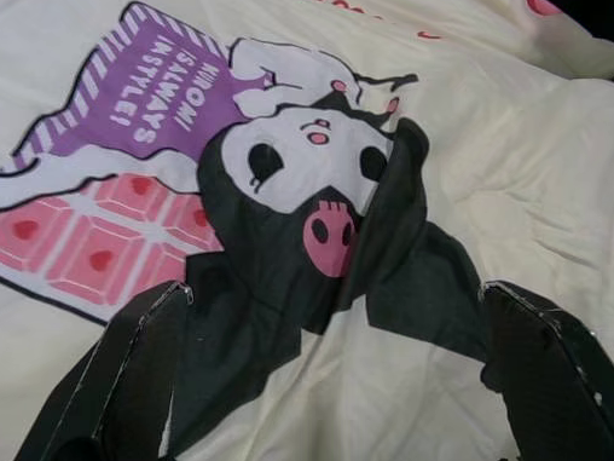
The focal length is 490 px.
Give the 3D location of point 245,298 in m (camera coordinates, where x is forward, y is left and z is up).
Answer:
(0.200, 0.025, -0.028)

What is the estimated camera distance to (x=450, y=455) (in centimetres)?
23.1

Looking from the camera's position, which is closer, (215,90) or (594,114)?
(215,90)

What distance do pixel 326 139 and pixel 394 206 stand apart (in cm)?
5.3

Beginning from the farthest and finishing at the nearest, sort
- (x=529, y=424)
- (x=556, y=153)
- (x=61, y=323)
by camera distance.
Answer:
(x=556, y=153) → (x=61, y=323) → (x=529, y=424)

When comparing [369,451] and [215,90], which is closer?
[369,451]

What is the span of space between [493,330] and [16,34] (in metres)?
0.252

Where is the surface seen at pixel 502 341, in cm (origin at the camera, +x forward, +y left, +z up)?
(10.2, -4.0, -2.3)

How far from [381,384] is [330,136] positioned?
0.450 feet

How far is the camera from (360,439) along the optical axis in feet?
0.666

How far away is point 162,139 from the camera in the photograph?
0.228m

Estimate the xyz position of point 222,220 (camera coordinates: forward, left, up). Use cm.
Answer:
(21.6, 3.7, 0.4)

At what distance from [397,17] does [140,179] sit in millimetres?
316

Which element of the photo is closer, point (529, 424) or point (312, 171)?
point (529, 424)

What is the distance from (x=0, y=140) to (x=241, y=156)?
4.02 inches

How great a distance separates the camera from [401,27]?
1.365 ft

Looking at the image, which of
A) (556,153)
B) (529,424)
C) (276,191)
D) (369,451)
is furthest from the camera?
(556,153)

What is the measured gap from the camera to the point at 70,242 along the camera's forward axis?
0.582ft

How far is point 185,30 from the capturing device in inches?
11.35

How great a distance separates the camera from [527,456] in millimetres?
88

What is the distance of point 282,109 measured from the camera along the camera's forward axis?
0.277m

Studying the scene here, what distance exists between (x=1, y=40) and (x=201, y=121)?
9.9cm

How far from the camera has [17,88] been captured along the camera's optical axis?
214 millimetres
